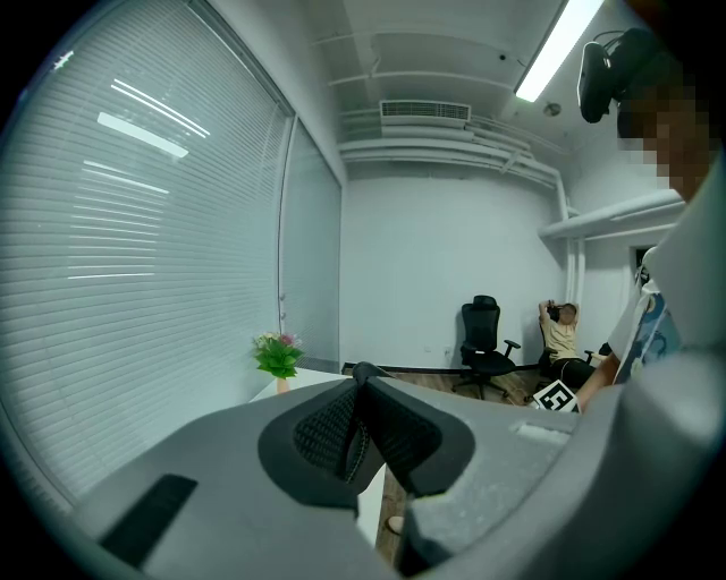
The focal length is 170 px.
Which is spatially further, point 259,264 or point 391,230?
point 391,230

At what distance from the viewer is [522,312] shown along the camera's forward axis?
1995 mm

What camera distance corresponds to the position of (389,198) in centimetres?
212.0

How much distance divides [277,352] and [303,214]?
963mm

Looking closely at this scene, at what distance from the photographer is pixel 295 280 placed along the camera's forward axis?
1.086 meters

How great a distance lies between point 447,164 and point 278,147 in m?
2.340

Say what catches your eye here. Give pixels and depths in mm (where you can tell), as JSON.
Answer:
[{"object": "office chair", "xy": [487, 341], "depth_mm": 1851}, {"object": "seated person", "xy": [558, 332]}]

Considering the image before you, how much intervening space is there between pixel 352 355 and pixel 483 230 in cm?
251.3

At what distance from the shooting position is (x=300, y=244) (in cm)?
112.3

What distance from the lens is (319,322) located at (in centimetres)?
149.2

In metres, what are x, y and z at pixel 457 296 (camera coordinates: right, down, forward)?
(1.246, 0.096, 2.099)

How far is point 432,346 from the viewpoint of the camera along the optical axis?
218.4 cm

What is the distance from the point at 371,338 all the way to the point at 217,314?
6.285ft

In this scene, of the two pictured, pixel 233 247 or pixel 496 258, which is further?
pixel 496 258

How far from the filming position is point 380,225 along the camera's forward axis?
84.08 inches

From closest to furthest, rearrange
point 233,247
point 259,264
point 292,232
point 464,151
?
point 233,247 < point 259,264 < point 292,232 < point 464,151

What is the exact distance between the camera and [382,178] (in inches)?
83.65

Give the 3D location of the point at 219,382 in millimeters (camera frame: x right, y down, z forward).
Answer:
(-552, 359, 494)
